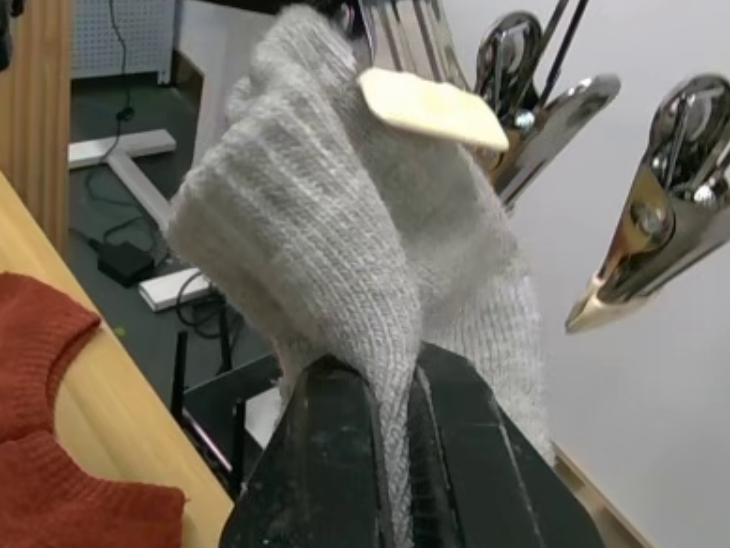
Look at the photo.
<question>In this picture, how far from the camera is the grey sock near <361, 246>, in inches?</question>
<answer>I'd say 3.5 in.</answer>
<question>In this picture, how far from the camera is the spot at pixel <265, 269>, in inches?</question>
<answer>I'd say 3.6 in.</answer>
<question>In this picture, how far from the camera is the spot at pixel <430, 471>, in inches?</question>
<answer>I'd say 2.8 in.</answer>
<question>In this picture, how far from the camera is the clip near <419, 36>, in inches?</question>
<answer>I'd say 4.6 in.</answer>
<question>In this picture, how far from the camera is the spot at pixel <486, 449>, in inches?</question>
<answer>I'd say 2.8 in.</answer>
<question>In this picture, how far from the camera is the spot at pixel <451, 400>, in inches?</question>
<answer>I'd say 3.1 in.</answer>
